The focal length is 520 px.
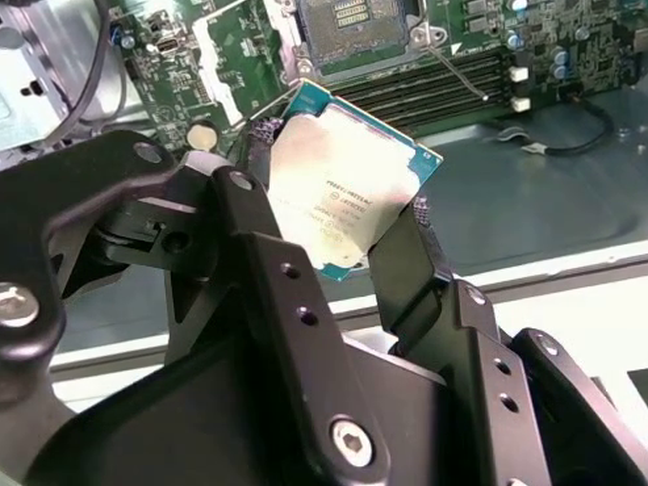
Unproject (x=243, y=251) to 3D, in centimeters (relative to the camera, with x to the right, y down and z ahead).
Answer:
(-1.4, 0.1, 9.0)

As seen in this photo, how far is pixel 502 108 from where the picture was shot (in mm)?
336

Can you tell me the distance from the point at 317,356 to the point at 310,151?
0.080 meters

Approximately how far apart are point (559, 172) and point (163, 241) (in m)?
0.244

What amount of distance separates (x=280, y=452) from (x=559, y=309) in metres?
0.203

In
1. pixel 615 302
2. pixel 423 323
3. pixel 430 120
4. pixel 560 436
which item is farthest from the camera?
pixel 430 120

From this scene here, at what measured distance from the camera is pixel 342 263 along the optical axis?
161 mm

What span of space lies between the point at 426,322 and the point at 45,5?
0.311 meters

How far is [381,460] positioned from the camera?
0.066 meters

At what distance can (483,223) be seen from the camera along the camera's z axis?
0.269 meters

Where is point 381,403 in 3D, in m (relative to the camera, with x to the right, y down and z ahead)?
(0.009, 0.024, 0.080)

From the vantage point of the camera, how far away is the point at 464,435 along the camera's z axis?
82 millimetres

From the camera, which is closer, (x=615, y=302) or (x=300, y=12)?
(x=615, y=302)

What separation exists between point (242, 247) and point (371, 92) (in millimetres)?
259

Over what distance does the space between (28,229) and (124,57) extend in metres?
0.274

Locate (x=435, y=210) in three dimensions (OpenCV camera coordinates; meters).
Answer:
(0.061, -0.018, 0.288)

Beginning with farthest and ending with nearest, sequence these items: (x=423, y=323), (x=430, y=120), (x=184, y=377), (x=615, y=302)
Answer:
(x=430, y=120), (x=615, y=302), (x=423, y=323), (x=184, y=377)

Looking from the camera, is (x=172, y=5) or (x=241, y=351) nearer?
(x=241, y=351)

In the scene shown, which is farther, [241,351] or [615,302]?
[615,302]

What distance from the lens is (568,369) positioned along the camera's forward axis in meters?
0.109

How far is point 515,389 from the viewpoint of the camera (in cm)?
9.2

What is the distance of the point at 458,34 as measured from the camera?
30.8cm

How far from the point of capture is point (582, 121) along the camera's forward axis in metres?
0.317
